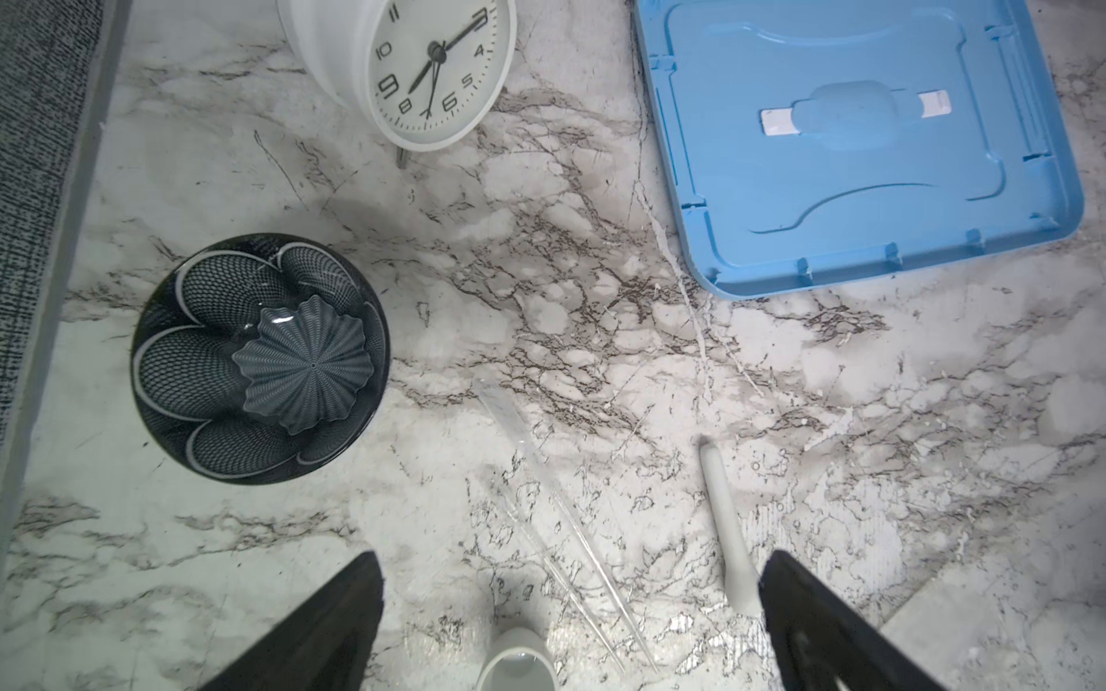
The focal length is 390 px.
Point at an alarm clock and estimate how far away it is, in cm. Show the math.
Pixel: (412, 61)
Opposite edges: (311, 75), (506, 75)
Apparent size = 506 − 311 = 195 px
Real size ≈ 10.8 cm
Distance from the camera = focal length × real size ÷ apparent size = 390 × 10.8 ÷ 195 = 21.6 cm
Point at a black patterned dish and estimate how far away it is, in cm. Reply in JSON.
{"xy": [259, 349], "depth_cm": 22.1}
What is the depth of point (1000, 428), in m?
0.29
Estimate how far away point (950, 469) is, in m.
0.28
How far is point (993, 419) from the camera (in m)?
0.29
